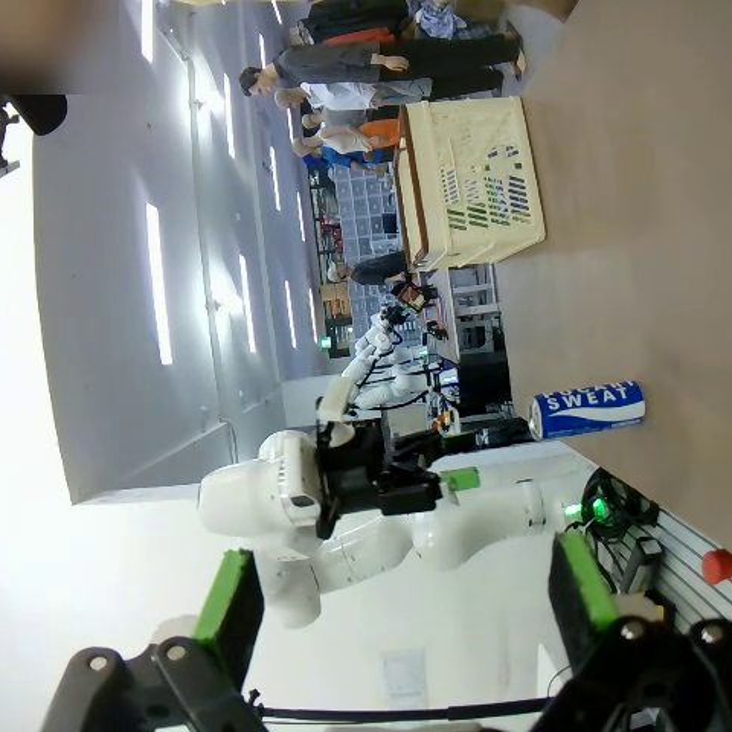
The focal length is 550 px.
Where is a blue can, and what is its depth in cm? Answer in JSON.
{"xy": [571, 412], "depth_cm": 55.8}
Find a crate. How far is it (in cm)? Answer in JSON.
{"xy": [465, 171], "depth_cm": 80.5}
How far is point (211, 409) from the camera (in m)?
4.167
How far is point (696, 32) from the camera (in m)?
0.313
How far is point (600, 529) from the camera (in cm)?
92.0
